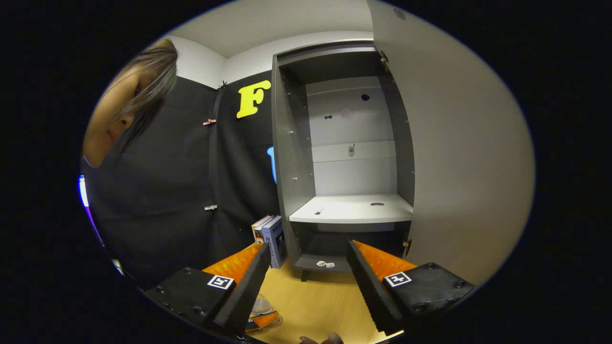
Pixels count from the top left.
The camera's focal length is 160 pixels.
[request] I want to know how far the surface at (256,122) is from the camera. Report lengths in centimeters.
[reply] about 87.0 cm
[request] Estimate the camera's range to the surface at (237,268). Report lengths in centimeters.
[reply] about 8.7 cm
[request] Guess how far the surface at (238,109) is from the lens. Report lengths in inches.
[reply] about 35.8 in
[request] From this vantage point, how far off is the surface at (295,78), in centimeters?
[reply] about 49.9 cm
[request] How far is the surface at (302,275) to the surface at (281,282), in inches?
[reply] about 3.3 in
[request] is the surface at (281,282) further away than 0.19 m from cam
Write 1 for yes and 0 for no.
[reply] 1
